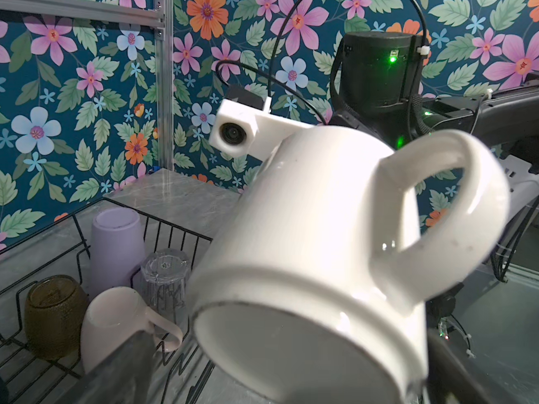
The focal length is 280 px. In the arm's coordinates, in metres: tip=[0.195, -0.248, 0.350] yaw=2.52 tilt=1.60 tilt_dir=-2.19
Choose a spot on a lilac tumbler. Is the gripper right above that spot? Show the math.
Lilac tumbler: at (116, 234)
Where the gripper would land: (286, 348)
Offset right in the picture ≈ -0.215 m
Offset up in the picture ≈ 0.266 m
Picture right, in the arm's axes = (cos(yaw), sin(yaw)) = (cos(2.52), sin(2.52)) = (-0.813, 0.582)
Picture up, in the arm's axes = (-sin(yaw), cos(yaw)) = (-0.582, -0.813)
Move = offset right × picture right + offset up × picture up = -0.215 × (-0.813, 0.582) + 0.266 × (-0.582, -0.813) = (0.020, -0.341) m
Target = tip + move = (0.195, -0.248) + (0.020, -0.341) = (0.215, -0.589) m
Length of the move = √(0.020² + (-0.341)²) = 0.342 m
Lined up (within 0.02 m)? 0.342 ≥ 0.02, so no
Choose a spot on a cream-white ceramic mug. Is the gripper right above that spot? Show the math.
Cream-white ceramic mug: at (119, 313)
Where the gripper would land: (286, 348)
Offset right in the picture ≈ -0.162 m
Offset up in the picture ≈ 0.167 m
Picture right, in the arm's axes = (cos(yaw), sin(yaw)) = (cos(2.52), sin(2.52)) = (-0.813, 0.582)
Picture up, in the arm's axes = (-sin(yaw), cos(yaw)) = (-0.582, -0.813)
Move = offset right × picture right + offset up × picture up = -0.162 × (-0.813, 0.582) + 0.167 × (-0.582, -0.813) = (0.035, -0.230) m
Target = tip + move = (0.195, -0.248) + (0.035, -0.230) = (0.230, -0.478) m
Length of the move = √(0.035² + (-0.230)²) = 0.233 m
Lined up (within 0.02 m)? 0.233 ≥ 0.02, so no
